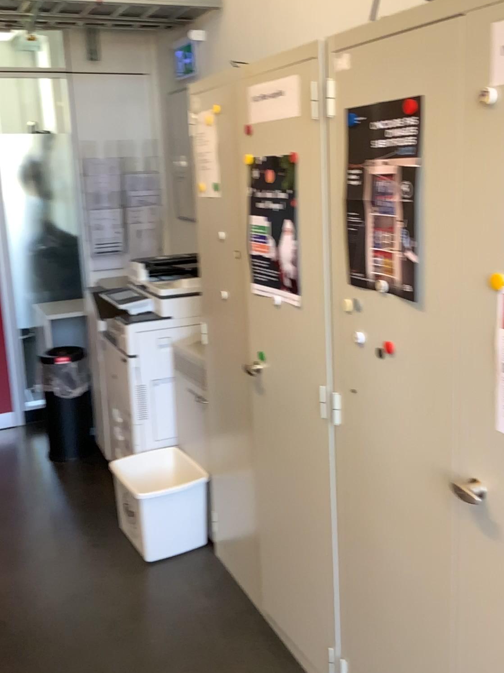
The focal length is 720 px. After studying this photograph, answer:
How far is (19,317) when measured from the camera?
4525 millimetres

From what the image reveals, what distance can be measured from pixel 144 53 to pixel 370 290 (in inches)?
133

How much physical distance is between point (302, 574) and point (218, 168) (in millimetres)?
1397

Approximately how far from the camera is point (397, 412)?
1699 millimetres

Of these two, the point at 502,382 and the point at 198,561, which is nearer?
the point at 502,382

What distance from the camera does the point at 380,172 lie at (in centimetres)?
161

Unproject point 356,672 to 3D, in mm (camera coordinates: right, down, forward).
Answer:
(297, 948, 2088)

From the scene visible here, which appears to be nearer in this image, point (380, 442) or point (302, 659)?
point (380, 442)

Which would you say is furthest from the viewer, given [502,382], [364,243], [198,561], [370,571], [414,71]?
[198,561]

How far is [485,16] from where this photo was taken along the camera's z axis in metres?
1.24

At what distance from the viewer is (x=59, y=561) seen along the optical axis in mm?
3034

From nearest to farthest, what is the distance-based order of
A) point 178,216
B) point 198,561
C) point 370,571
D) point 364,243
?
point 364,243 → point 370,571 → point 198,561 → point 178,216

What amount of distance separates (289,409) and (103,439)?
212cm

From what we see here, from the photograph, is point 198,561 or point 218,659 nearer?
point 218,659

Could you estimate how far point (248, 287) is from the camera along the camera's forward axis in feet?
7.91

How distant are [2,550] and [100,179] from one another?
234 centimetres

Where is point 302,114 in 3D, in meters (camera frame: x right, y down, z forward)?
(0.14, -0.59, 1.89)

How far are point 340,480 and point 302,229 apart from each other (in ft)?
2.29

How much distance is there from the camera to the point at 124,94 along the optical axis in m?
4.48

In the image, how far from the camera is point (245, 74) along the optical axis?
2193 millimetres

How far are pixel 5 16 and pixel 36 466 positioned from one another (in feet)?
7.58

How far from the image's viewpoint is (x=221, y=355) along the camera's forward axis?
2.76 m

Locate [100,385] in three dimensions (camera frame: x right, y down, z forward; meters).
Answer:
(-0.85, 0.27, 4.07)
